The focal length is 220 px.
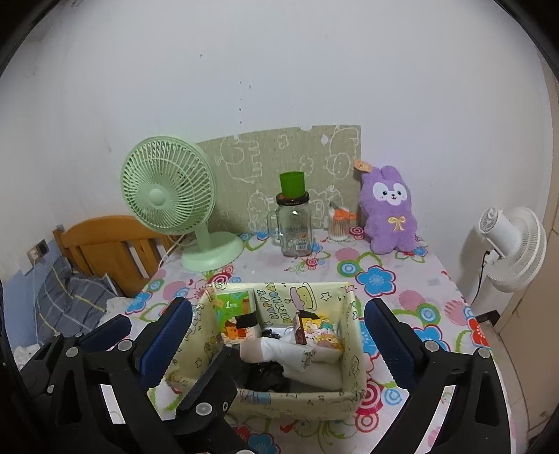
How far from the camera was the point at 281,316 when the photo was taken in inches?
11.48

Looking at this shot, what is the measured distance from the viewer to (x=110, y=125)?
482 mm

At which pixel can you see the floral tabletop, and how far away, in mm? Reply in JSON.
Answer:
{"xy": [412, 279], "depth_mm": 364}

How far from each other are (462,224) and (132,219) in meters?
1.133

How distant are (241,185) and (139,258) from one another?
20.01 inches

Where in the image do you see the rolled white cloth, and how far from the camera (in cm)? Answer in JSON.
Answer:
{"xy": [280, 351], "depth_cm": 20.5}

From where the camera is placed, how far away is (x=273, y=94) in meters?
0.441

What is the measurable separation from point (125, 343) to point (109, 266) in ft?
3.251

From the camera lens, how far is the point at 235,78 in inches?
16.68

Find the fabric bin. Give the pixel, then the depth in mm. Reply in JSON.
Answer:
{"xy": [349, 353], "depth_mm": 190}

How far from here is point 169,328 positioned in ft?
0.266

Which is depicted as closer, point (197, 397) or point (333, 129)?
point (197, 397)

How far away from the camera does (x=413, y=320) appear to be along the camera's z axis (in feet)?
0.932

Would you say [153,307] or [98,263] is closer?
[153,307]

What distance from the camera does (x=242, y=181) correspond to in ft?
1.855

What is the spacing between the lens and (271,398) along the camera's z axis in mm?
144

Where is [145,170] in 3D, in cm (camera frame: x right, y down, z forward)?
(-24.5, -12.7, 33.1)

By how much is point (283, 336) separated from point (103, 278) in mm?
959

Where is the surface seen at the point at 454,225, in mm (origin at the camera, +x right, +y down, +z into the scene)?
(596, -45, 544)

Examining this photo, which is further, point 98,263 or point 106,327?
point 98,263
